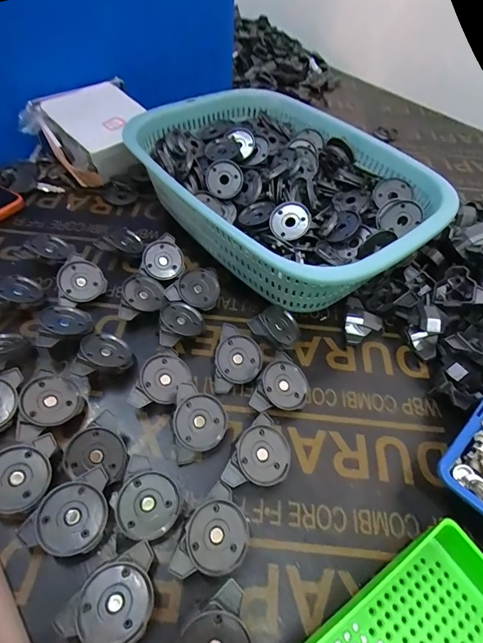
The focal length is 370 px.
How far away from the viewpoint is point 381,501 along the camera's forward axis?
0.916 ft

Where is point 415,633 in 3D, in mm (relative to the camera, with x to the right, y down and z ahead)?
(105, 189, 222)

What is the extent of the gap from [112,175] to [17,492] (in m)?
0.419

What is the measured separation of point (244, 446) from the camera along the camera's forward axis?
0.274m

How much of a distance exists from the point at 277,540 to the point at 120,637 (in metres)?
0.109

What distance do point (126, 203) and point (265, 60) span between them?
0.478m

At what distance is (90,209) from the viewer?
48.2 cm

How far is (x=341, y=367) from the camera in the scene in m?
0.353

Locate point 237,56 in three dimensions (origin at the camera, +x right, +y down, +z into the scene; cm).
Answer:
(-0.8, -51.1, 71.0)

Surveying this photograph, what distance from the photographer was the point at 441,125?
0.677 metres

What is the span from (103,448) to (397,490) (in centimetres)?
22.5

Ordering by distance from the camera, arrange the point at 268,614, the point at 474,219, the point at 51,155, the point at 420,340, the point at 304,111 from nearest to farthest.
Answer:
the point at 268,614
the point at 420,340
the point at 474,219
the point at 304,111
the point at 51,155

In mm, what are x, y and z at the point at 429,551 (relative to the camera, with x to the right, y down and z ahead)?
(128, 156, 250)

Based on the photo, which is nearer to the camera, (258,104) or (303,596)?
(303,596)

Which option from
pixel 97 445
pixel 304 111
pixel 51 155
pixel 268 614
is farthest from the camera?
pixel 51 155

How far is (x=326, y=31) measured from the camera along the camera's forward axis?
2.839ft

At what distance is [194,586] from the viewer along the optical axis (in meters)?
0.244

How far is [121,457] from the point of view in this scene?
0.272 metres

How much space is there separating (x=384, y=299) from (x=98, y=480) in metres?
0.312

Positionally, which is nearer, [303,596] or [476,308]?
[303,596]

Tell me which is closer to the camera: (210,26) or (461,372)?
(461,372)

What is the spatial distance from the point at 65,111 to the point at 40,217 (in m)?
0.145

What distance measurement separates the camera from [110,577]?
221 mm
